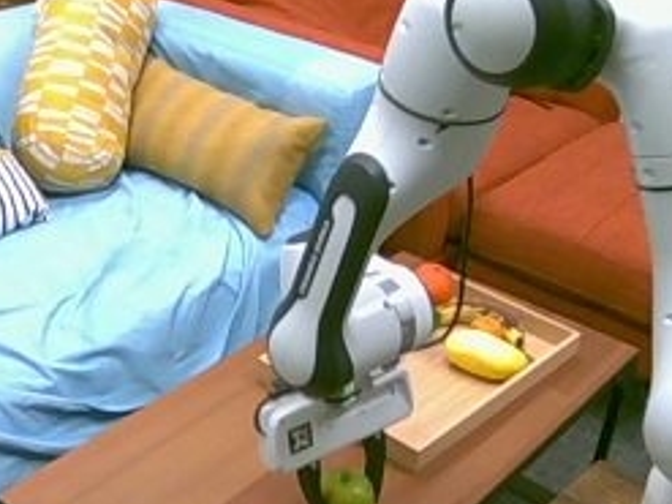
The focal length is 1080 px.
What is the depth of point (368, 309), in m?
1.044
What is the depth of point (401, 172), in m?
0.924
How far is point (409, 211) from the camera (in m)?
0.944
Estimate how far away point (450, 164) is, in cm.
92.5
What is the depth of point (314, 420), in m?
1.199
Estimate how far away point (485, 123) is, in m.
0.907
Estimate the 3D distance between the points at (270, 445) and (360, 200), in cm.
33.7
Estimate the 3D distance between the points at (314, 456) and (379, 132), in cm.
40.8
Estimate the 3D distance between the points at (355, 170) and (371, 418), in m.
0.378
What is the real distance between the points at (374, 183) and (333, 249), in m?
0.076
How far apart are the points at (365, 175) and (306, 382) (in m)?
0.215
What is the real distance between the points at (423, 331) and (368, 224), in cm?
18.5
